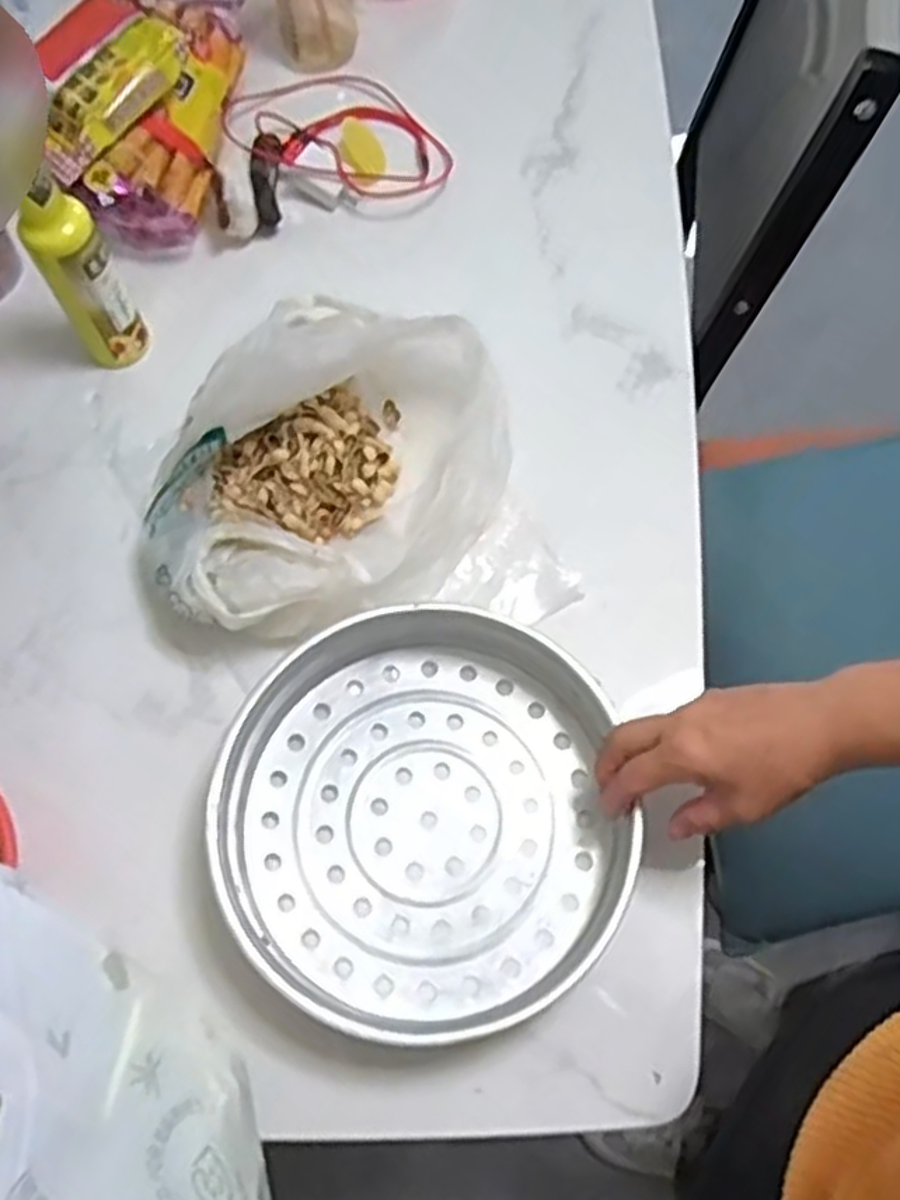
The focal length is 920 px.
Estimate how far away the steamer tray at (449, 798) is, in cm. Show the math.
Edges: (429, 605), (429, 1047)
Actual span ≈ 28.0 cm
Apparent span = 1047 - 605 = 442 px
Distance from the camera = focal length · actual span / apparent span = 920 · 28.0 / 442 = 58.3 cm
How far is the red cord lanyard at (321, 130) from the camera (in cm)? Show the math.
Edges: (232, 97), (445, 183)
Actual span ≈ 21.3 cm
Apparent span = √((445 - 232)² + (183 - 97)²) = 230 px
Distance from the camera = focal length · actual span / apparent span = 920 · 21.3 / 230 = 85.2 cm
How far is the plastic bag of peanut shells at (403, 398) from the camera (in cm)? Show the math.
Edges: (158, 474), (508, 472)
Actual span ≈ 25.8 cm
Apparent span = √((508 - 158)² + (474 - 472)²) = 350 px
Distance from the camera = focal length · actual span / apparent span = 920 · 25.8 / 350 = 67.8 cm
